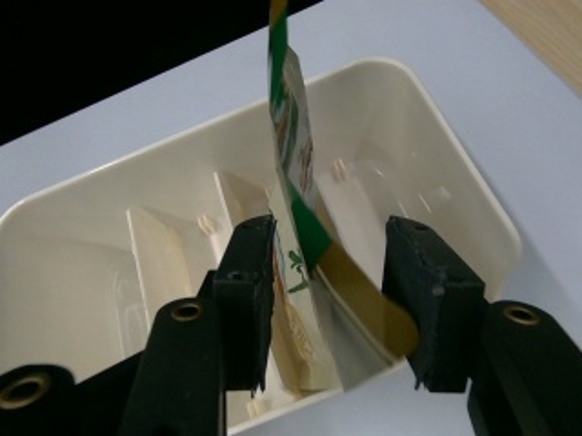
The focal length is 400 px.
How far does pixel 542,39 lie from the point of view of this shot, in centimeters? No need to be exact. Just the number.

33

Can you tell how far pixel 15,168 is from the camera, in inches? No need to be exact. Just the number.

14

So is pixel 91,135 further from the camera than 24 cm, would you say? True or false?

true

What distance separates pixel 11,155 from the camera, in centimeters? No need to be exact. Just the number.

36

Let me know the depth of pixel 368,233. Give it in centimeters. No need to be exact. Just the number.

26

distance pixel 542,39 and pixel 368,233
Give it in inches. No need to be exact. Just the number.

9

